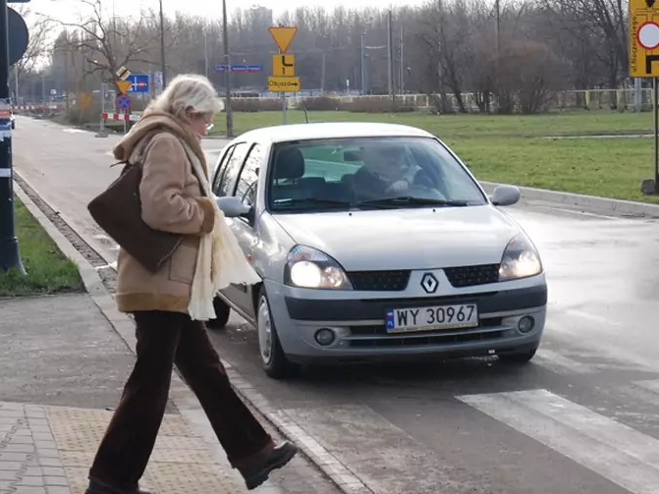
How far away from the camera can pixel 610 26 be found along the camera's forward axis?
78.0m

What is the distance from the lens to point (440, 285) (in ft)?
25.8

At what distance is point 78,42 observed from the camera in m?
75.8

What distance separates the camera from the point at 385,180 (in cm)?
918

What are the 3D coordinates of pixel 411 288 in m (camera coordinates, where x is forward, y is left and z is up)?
(7.83, -0.49, -0.24)

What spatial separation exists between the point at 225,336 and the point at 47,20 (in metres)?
70.5

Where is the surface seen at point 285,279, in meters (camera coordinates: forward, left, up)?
(8.13, 0.27, -0.20)

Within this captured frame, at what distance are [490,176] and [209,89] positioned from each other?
68.6ft

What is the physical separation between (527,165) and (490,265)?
70.8ft

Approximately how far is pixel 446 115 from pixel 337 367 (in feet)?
227

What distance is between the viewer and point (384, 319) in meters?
7.82

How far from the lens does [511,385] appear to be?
26.1 feet

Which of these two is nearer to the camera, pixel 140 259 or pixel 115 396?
pixel 140 259

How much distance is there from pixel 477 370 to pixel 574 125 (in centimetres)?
4912

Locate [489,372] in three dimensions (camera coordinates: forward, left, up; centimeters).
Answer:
(838, -102, -80)

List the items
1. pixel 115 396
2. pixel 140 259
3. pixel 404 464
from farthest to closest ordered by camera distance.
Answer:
1. pixel 115 396
2. pixel 404 464
3. pixel 140 259

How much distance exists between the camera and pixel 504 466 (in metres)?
6.19

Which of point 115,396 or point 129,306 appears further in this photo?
point 115,396

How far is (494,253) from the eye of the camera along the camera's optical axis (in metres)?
8.06

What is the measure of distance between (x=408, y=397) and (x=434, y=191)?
6.22 ft

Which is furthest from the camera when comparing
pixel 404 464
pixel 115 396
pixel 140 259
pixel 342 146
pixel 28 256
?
pixel 28 256

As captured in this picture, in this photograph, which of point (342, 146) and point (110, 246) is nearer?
point (342, 146)

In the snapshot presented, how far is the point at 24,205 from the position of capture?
22.3 meters
